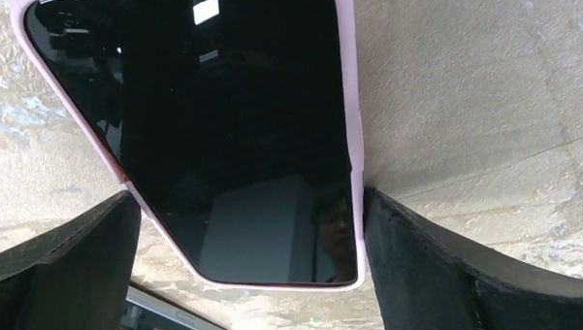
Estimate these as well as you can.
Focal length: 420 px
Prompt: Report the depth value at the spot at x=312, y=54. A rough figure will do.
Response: around 4 inches

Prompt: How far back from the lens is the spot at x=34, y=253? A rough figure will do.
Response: around 3 inches

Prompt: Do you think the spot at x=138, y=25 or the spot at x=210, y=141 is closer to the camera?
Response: the spot at x=138, y=25

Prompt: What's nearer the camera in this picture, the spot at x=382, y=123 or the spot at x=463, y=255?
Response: the spot at x=463, y=255

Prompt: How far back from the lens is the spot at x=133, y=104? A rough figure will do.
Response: around 4 inches

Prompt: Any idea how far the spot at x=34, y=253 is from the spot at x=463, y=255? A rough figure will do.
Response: around 4 inches

